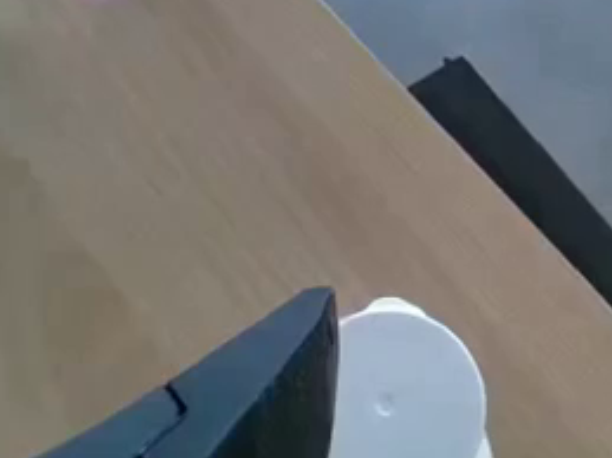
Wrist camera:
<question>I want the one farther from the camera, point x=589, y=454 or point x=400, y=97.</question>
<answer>point x=400, y=97</answer>
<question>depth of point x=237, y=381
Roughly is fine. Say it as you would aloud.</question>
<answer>eight centimetres</answer>
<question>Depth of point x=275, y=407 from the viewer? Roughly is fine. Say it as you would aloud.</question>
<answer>eight centimetres</answer>
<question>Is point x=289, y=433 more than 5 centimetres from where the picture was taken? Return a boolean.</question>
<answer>true</answer>
